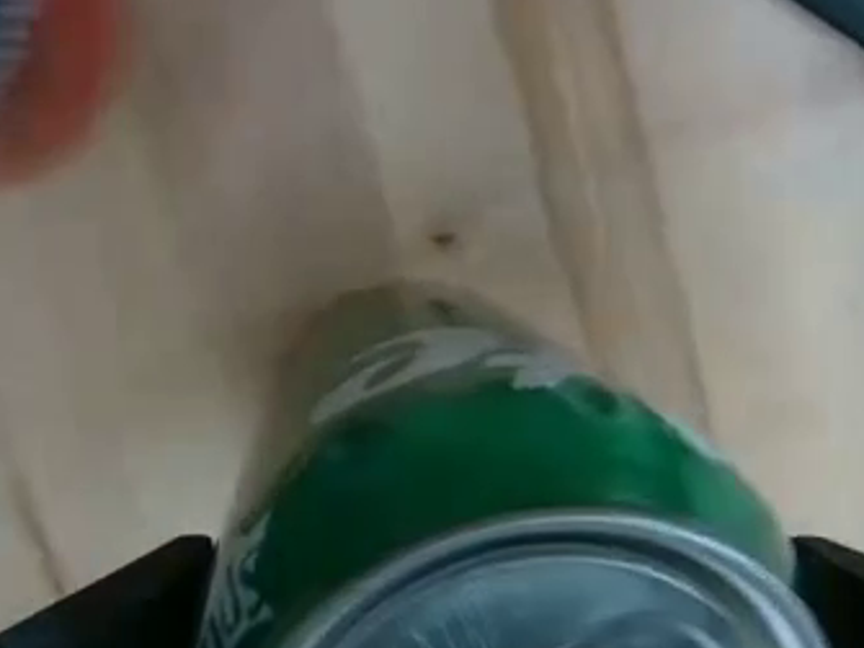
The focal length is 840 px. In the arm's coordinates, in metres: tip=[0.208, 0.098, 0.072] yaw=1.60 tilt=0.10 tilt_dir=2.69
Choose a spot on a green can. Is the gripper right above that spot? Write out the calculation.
Green can: pixel (473, 471)
Going straight down, the gripper lands at: (522, 577)
Error right in the image ≈ -0.009 m
Error up in the image ≈ 0.025 m
Image right, in the arm's axes = (cos(yaw), sin(yaw)) = (cos(1.60), sin(1.60)) = (-0.029, 1.000)
Image up, in the arm's axes = (-sin(yaw), cos(yaw)) = (-1.000, -0.029)
Move = error right * image right + error up * image up = -0.009 * (-0.029, 1.000) + 0.025 * (-1.000, -0.029) = (-0.025, -0.010) m
Goal = tip + move = (0.208, 0.098) + (-0.025, -0.010) = (0.183, 0.088) m
Length of the move = sqrt((-0.025)^2 + (-0.010)^2) = 0.027 m
Lined up (within 0.02 m)? 0.027 >= 0.02, so no
